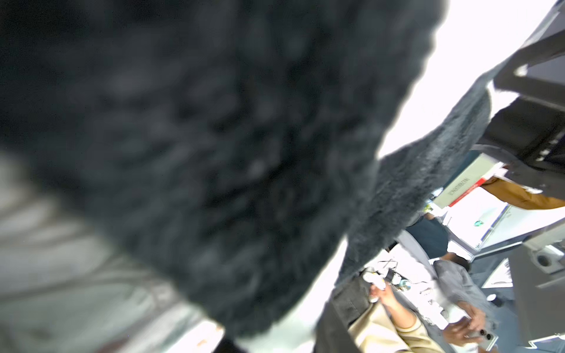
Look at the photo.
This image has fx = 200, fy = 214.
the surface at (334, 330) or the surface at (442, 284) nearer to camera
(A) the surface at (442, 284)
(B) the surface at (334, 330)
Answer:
B
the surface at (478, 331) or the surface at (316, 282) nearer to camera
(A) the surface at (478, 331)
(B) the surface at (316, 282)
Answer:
B
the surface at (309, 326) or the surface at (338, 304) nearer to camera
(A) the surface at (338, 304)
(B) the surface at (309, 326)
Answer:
B
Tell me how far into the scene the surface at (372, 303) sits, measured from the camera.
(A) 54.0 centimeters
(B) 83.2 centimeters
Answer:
B
